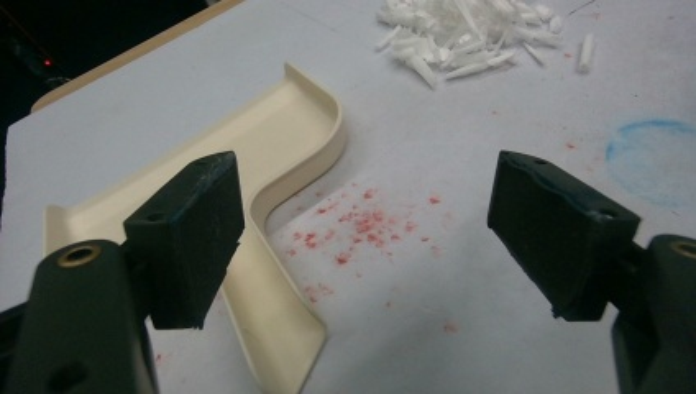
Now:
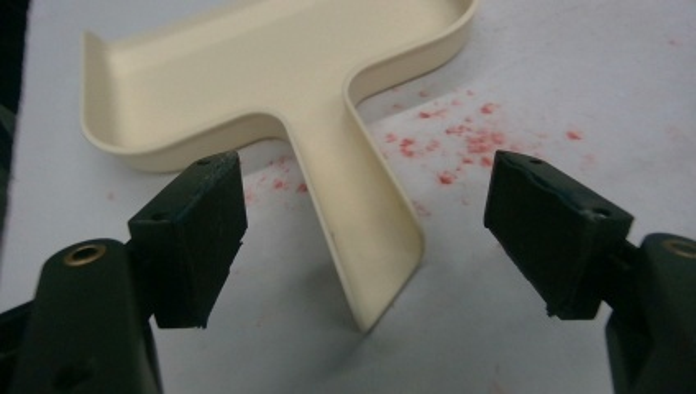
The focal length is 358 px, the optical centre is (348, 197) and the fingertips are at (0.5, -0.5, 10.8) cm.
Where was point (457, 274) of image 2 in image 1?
[358, 336]
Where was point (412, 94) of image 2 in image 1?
[311, 196]
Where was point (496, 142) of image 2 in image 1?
[377, 219]
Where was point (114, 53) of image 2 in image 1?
[72, 216]
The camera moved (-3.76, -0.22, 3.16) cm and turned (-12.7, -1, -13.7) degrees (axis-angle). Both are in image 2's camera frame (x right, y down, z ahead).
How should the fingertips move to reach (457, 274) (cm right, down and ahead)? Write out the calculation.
Same point in image 1: (358, 336)
Lens distortion: small
With the camera's turn undone = (358, 336) rotated by (12.7, 1, 13.7) degrees = (341, 251)
Parallax in x = 341 - 457 = -116 px
Pixels from centre = 341 - 348 = -7 px
Depth = (focal length * move right - pixels from centre * move ahead) / parallax = (358 * (-3.76) - (-7) * 3.16) / (-116) = (-1346.08 - (-22.12)) / (-116) = -1323.96 / (-116) = 11.4 cm
Right of the camera = (x - centre x) * depth / focal length = (457 - 348) * 11.4 / 358 = 3.5 cm
Down from the camera = (y - centre y) * depth / focal length = (274 - 197) * 11.4 / 358 = 2.5 cm
From the fingertips = (right, down, depth) - fingertips = (3.5, 2.5, 11.4) - (0.5, -0.5, 10.8) = (3.0, 3.0, 0.6) cm
Between the fingers? no
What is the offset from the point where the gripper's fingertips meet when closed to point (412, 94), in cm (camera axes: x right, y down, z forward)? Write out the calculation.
Same point in image 1: (311, 196)
Lens distortion: small
With the camera's turn undone = (311, 196) rotated by (12.7, 1, 13.7) degrees = (327, 108)
Parallax in x = 327 - 412 = -85 px
Pixels from centre = 327 - 348 = -21 px
Depth = (focal length * move right - pixels from centre * move ahead) / parallax = (358 * (-3.76) - (-21) * 3.16) / (-85) = (-1346.08 - (-66.36)) / (-85) = -1279.72 / (-85) = 15.1 cm
Right of the camera = (x - centre x) * depth / focal length = (412 - 348) * 15.1 / 358 = 2.7 cm
Down from the camera = (y - centre y) * depth / focal length = (94 - 197) * 15.1 / 358 = -4.3 cm
From the fingertips = (right, down, depth) - fingertips = (2.7, -4.3, 15.1) - (0.5, -0.5, 10.8) = (2.2, -3.8, 4.3) cm
Between the fingers? no
